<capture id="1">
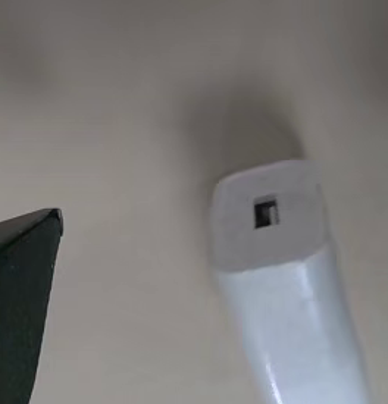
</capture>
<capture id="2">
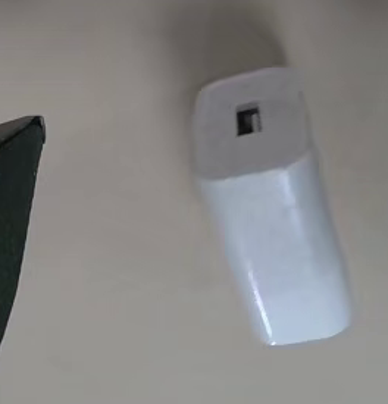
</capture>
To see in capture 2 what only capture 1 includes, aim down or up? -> up
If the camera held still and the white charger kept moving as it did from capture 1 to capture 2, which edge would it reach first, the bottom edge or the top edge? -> the top edge
